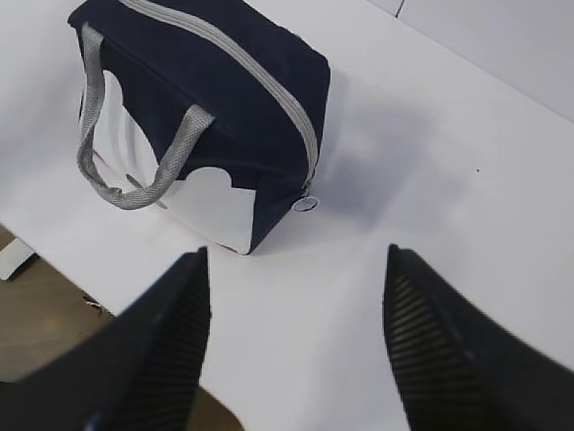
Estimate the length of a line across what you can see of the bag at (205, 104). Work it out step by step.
True span ≈ 20.1 cm
Opposite edges: (83, 59), (319, 147)
Span in the image = √((319 − 83)² + (147 − 59)²) = 252 px
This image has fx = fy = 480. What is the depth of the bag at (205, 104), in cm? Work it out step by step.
Depth = focal length × true span / span in the image = 480 × 20.1 / 252 = 38.3 cm
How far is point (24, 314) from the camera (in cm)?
123.6
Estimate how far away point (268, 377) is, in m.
0.465
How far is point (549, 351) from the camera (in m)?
0.524
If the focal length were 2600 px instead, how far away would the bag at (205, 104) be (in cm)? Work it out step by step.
Depth = focal length × true span / span in the image = 2600 × 20.1 / 252 = 207.4 cm
